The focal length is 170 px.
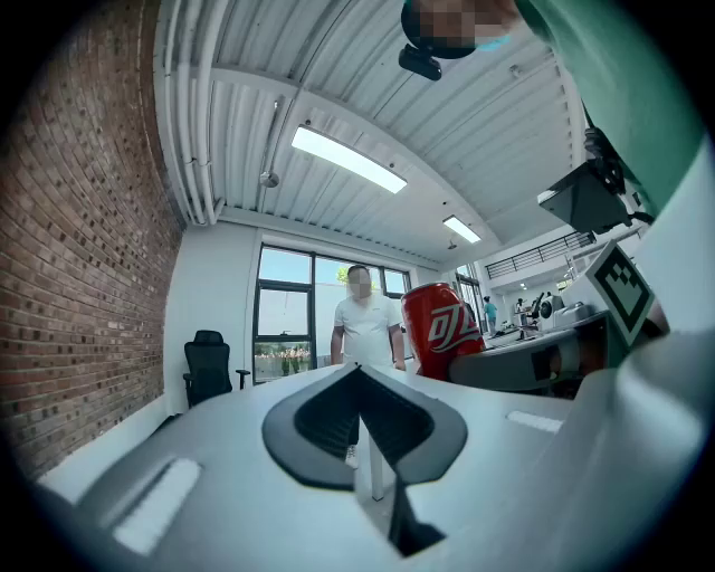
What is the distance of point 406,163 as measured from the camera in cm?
167.8

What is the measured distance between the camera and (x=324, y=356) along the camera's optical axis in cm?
262.0

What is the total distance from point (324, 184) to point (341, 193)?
26.7 centimetres

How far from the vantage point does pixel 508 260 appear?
5.007 m

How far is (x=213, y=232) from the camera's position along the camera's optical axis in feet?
6.287

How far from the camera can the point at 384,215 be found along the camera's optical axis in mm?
2620

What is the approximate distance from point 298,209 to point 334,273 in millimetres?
1326

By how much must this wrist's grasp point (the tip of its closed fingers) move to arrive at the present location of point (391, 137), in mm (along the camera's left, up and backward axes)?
(-314, 1354, -1098)

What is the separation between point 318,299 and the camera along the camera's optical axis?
2.860m

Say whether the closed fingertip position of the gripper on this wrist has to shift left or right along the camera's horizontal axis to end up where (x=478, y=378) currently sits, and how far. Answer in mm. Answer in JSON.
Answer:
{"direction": "right", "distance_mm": 78}

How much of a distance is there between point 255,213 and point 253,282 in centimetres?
104.4

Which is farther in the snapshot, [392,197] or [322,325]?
[322,325]

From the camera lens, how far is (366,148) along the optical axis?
150.0 centimetres

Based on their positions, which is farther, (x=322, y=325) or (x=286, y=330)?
(x=322, y=325)

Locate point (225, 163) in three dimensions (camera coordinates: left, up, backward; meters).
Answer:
(1.497, 1.382, -1.399)

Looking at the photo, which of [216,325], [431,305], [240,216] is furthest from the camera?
[240,216]

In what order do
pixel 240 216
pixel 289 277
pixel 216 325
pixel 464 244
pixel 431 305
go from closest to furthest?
pixel 431 305, pixel 216 325, pixel 240 216, pixel 289 277, pixel 464 244

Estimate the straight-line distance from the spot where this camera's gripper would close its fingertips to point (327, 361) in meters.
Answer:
2.850

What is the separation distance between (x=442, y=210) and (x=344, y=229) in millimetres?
1726

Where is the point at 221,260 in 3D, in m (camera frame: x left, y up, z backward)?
(1.799, 0.307, -1.914)

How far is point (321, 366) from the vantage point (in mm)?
2540

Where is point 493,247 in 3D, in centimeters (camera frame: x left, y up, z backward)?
(-325.0, 85.5, -328.4)

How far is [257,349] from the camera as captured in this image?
6.993 ft

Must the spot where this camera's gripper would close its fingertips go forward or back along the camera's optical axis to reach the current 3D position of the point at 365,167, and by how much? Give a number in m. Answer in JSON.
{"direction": "forward", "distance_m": 1.252}

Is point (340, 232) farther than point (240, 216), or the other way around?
point (340, 232)

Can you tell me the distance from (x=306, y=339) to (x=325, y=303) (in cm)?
69.5

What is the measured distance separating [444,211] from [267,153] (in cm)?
266.5
